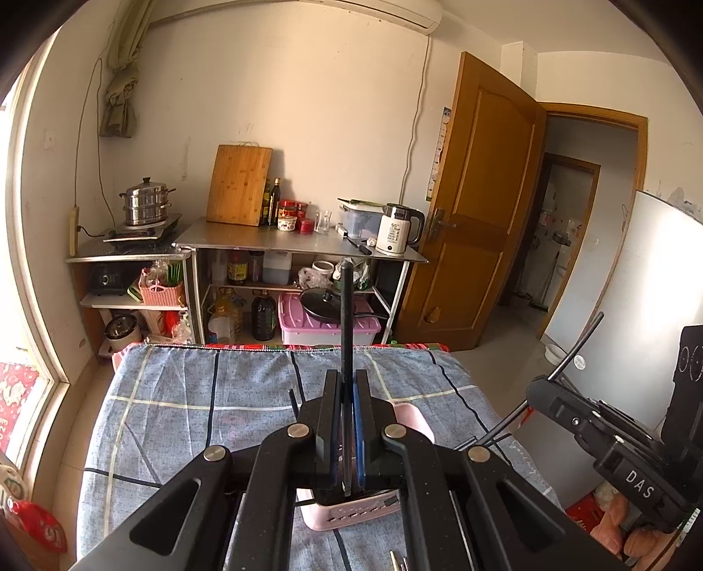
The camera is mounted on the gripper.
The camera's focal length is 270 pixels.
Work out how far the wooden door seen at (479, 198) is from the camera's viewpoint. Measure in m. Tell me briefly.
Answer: 1.324 meters.
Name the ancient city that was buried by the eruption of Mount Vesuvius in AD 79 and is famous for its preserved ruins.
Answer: The city was Pompeii.
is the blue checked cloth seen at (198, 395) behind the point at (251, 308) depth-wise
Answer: no
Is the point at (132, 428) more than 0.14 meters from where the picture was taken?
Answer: yes
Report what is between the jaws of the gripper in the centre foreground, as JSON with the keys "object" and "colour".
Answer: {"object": "thin stick-like utensil", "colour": "black"}
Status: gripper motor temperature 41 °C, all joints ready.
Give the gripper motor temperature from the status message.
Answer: The gripper motor temperature is 41 °C.
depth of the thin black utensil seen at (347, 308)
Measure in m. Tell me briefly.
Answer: I'd say 0.111 meters.
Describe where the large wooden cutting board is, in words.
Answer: The cutting board stands on the metal table, leaning against the wall beside some dark bottles.
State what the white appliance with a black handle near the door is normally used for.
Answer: It is an electric kettle, normally used for boiling water.
